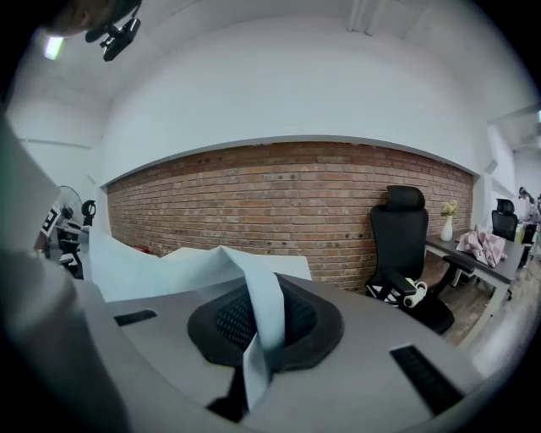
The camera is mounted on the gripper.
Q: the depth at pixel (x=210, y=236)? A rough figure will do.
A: Approx. 97 cm
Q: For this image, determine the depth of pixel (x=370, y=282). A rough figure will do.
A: Approx. 67 cm
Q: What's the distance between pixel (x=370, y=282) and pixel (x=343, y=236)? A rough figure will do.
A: Approx. 38 cm
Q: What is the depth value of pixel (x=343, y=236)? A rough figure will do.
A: Approx. 83 cm
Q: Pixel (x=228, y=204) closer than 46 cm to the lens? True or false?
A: False
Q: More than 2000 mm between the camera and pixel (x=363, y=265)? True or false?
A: False
